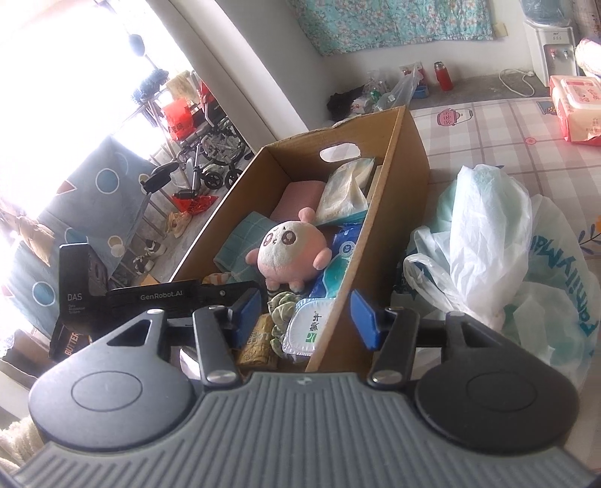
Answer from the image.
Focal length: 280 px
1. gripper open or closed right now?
The gripper is open.
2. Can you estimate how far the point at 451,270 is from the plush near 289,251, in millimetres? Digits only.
205
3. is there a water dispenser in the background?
Yes, at the top right.
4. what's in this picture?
A wrist-camera view of a black and blue gripper over a table, with an open cardboard box of assorted items including a pink plush toy, and a white plastic bag beside it.
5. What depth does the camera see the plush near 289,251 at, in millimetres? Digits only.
339
